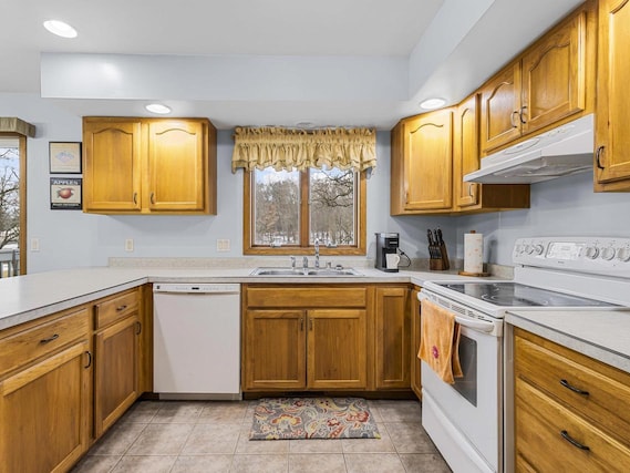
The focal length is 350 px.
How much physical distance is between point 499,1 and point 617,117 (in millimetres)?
628

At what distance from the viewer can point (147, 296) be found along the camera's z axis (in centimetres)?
236

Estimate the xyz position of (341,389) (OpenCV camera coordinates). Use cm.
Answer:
(18, 107, 243)

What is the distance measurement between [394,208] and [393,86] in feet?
3.19

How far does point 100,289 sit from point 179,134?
135 cm

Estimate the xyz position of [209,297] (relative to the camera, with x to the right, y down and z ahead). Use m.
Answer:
(-0.73, 0.42, 2.36)

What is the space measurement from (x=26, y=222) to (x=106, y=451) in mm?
2122

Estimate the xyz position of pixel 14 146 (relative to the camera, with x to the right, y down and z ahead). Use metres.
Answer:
(-2.60, -0.78, 2.89)

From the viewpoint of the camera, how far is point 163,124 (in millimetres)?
2600

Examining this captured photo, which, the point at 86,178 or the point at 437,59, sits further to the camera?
the point at 86,178

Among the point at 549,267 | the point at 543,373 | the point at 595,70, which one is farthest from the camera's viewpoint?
the point at 549,267

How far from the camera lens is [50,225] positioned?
9.48 feet

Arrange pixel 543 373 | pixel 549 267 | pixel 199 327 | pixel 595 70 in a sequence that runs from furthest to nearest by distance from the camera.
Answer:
pixel 199 327 → pixel 549 267 → pixel 595 70 → pixel 543 373

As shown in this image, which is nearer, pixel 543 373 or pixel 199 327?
pixel 543 373

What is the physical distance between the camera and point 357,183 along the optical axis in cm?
309

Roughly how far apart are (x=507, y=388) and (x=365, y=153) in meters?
2.05

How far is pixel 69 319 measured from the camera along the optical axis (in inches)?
61.0

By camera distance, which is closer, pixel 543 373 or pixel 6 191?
pixel 543 373

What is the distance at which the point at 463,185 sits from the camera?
235 cm

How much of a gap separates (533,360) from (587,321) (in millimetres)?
220

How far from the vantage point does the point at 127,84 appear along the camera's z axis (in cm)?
226

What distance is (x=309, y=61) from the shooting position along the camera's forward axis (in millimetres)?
2348

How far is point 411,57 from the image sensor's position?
2.33m
